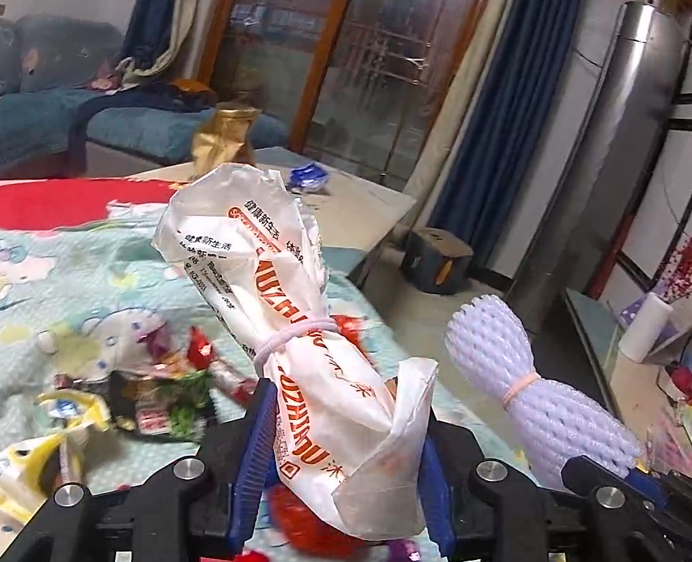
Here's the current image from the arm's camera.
Say the depth of point 481,40. In m, please. Roughly is fine.
Answer: Approximately 1.7 meters.
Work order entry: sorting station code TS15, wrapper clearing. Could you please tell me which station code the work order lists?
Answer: The work order lists station code TS15.
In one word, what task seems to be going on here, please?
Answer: Grasping
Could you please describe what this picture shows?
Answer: A gripper holds a crumpled white printed bag tied with a band above a cloth scattered with colorful wrappers, in a room with a sofa, blue curtains and glass-paned doors.
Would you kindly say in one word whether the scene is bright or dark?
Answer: Bright
